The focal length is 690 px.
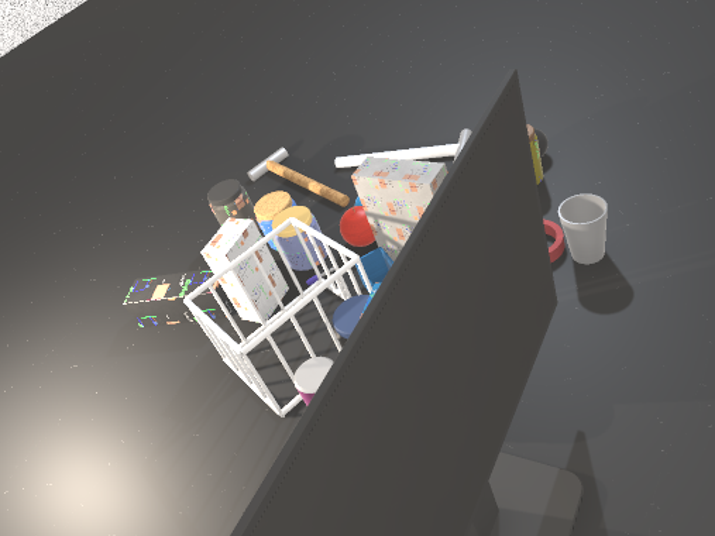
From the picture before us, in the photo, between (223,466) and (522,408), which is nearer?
(522,408)

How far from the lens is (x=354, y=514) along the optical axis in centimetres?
55.1

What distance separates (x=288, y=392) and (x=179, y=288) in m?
0.34

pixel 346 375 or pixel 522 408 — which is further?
pixel 522 408

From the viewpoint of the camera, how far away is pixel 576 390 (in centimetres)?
99.6

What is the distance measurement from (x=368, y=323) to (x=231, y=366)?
0.74 meters

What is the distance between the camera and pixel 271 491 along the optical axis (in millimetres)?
453

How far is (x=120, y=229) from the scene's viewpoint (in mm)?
1716

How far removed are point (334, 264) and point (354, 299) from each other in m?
0.15

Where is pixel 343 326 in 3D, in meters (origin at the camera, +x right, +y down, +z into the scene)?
(-0.021, 0.087, 1.022)

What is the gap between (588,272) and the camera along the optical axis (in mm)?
1146

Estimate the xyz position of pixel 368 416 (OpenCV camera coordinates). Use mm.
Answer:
(9, 119, 551)

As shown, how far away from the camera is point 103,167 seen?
2005 millimetres

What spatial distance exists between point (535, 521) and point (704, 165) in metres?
0.74

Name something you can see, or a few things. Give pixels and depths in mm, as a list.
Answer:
- cup (584, 234): 1106 mm
- hammer (409, 153): 1521 mm
- box (168, 296): 1330 mm

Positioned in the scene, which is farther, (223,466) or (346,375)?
(223,466)

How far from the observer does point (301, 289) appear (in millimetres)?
1299

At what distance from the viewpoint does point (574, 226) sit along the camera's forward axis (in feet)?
3.60
